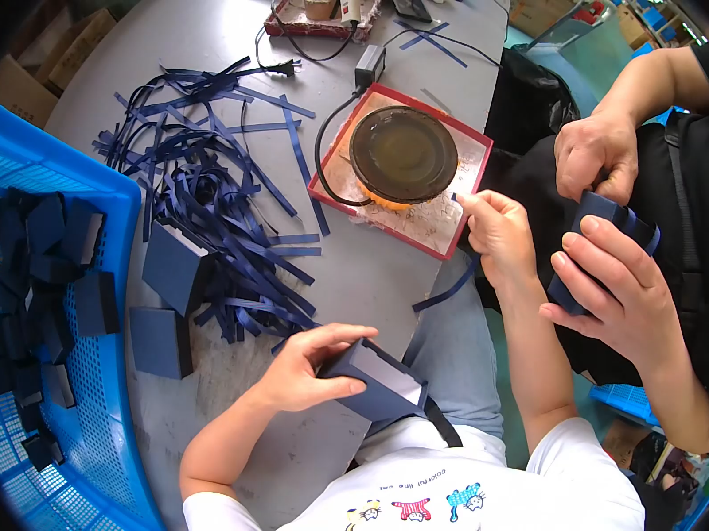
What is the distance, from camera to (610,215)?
0.12 meters

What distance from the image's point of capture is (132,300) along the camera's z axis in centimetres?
32.0

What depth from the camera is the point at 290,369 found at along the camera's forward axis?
24.7 cm

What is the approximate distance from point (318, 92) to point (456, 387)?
0.51 metres

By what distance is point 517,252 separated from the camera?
0.746 feet

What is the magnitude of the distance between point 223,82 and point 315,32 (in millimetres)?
178

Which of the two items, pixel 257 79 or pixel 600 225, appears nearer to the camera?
pixel 600 225

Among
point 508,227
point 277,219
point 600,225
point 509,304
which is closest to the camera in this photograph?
point 600,225

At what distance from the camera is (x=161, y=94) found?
0.34m

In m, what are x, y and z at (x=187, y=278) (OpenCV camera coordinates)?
(-0.193, 0.014, 0.275)

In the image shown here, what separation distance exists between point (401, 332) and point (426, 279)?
75mm

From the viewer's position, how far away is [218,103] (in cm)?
34.9

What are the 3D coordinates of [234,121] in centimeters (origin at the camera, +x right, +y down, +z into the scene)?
(-18.1, -21.4, 34.1)

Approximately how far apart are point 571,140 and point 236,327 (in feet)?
1.32

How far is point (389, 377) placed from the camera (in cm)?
25.4

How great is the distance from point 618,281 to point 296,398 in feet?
0.92

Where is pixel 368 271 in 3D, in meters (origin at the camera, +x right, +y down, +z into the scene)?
(0.017, 0.007, 0.339)

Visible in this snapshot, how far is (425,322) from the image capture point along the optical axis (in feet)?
1.42

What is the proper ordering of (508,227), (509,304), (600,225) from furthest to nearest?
(509,304) > (508,227) > (600,225)

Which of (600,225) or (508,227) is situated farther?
(508,227)

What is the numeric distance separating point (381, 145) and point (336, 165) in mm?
90

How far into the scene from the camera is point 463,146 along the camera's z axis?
0.35 meters

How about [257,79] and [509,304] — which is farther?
[257,79]
